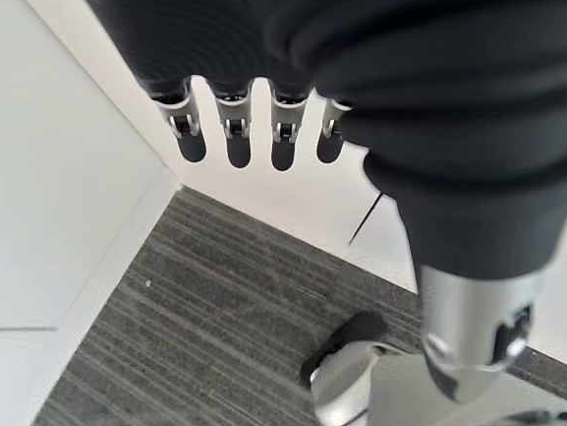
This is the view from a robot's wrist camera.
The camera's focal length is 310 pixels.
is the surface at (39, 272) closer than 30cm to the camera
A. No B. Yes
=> A.
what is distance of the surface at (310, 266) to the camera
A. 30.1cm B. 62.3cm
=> B.
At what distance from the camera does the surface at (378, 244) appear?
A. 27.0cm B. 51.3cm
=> B.
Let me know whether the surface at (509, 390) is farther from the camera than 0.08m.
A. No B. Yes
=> B.
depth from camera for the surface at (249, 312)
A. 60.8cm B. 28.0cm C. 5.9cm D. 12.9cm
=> A.
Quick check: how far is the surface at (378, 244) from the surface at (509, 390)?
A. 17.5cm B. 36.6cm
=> B.
